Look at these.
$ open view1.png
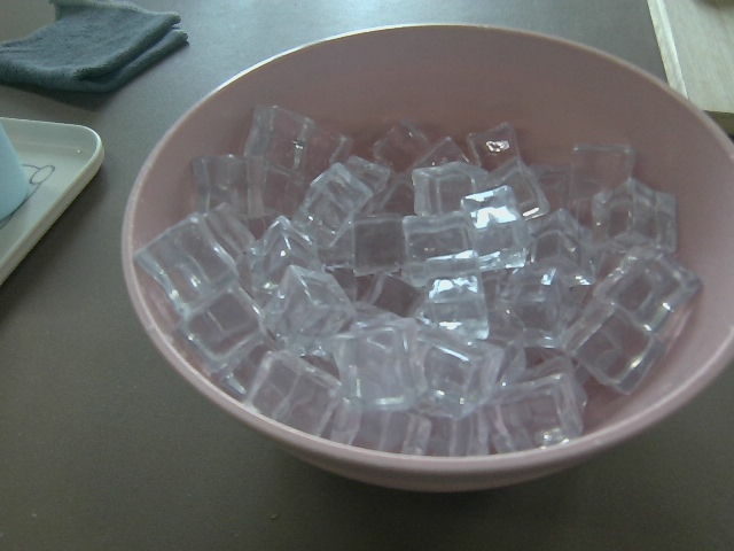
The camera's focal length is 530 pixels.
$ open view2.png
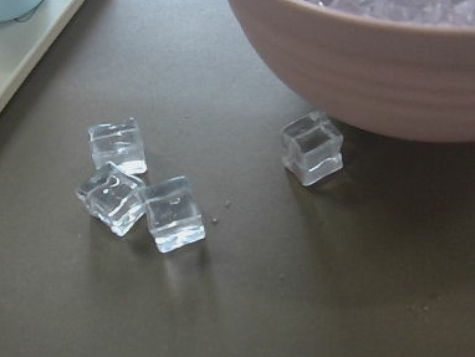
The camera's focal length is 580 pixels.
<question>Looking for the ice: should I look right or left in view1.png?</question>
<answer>right</answer>
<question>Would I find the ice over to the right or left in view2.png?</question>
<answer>right</answer>
